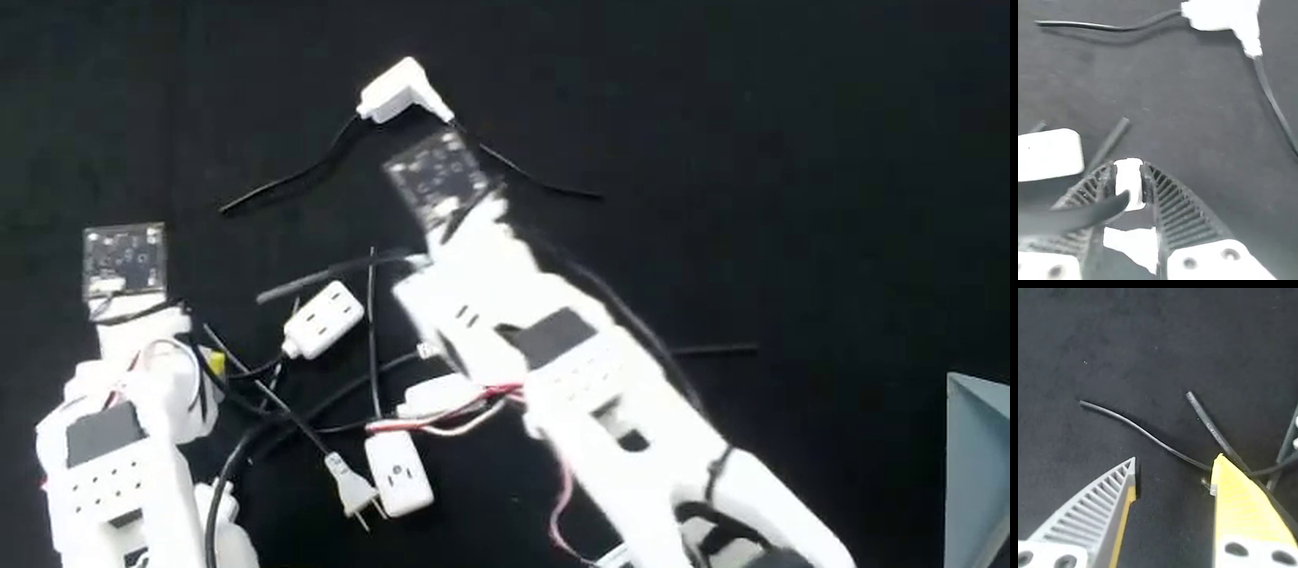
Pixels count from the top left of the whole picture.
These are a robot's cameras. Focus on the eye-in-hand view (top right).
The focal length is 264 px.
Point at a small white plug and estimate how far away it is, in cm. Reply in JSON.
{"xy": [1130, 188], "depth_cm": 12.1}
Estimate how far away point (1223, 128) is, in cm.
21.0
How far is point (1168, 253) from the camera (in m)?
0.080
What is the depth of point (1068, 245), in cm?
8.1
